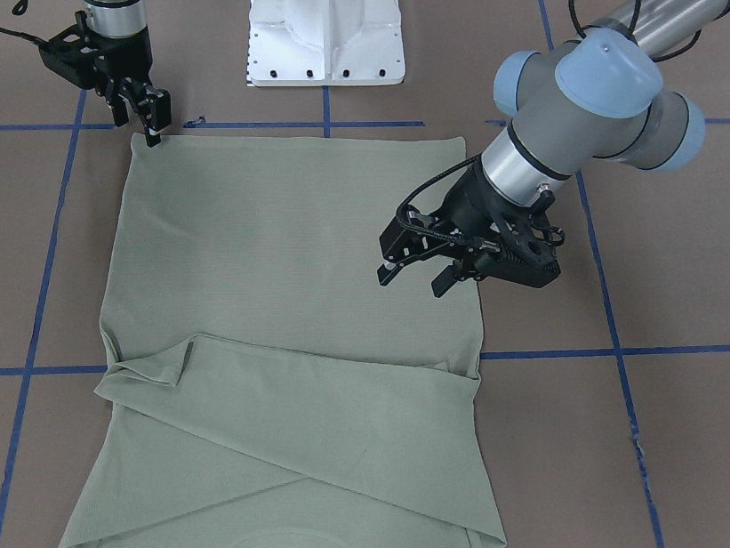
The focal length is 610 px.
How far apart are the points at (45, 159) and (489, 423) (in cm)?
77.3
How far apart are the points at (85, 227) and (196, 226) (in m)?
0.159
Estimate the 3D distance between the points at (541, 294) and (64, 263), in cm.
68.6
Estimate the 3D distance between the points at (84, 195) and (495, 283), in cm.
62.7
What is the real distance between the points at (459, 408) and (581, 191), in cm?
41.7
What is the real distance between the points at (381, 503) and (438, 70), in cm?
71.5
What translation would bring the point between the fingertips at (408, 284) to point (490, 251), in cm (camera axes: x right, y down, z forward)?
6.0, -2.9, -17.5
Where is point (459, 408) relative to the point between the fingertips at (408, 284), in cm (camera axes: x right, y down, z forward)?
7.0, 16.0, 8.1
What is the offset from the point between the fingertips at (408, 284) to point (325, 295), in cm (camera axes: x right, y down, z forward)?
-10.8, 1.7, 16.8
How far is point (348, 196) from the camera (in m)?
0.938
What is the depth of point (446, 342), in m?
0.848
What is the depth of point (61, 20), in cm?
106.6
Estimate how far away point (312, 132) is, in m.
0.991
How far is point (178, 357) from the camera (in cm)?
80.7
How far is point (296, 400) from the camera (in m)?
0.806
